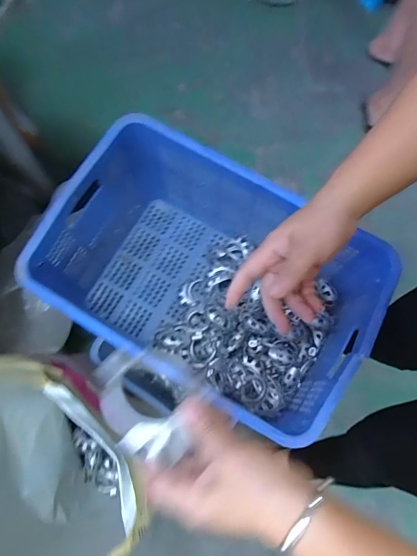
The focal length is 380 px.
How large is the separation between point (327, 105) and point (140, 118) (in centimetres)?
84.1

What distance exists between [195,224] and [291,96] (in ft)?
2.496

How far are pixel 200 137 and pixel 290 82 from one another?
394 millimetres

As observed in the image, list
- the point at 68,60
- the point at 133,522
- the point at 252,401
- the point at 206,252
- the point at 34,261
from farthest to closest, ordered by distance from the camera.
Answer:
the point at 68,60 → the point at 206,252 → the point at 252,401 → the point at 34,261 → the point at 133,522

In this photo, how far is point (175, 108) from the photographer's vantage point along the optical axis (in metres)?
1.348

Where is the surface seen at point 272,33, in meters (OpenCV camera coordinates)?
(0.221, -0.844, 1.391)

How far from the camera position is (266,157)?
4.169 feet

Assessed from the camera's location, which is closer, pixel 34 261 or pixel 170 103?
pixel 34 261

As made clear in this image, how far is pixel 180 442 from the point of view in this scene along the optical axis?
0.916 feet

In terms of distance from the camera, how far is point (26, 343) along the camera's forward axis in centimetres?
100.5

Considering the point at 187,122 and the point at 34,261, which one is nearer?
the point at 34,261

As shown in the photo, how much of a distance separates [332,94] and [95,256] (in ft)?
3.131

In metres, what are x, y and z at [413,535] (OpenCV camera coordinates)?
(0.513, 0.644, 0.906)

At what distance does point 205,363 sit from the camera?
0.763m

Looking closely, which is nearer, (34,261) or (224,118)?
(34,261)

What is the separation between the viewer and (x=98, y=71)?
1.396 meters

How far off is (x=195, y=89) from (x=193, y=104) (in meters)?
0.072

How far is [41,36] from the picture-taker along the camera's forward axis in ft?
4.153

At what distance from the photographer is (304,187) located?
49.20 inches

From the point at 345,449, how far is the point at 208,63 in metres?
1.344

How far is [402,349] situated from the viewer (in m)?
0.701

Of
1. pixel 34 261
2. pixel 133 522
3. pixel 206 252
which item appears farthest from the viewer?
pixel 206 252

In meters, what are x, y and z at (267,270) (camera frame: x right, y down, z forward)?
(0.058, -0.006, 0.375)
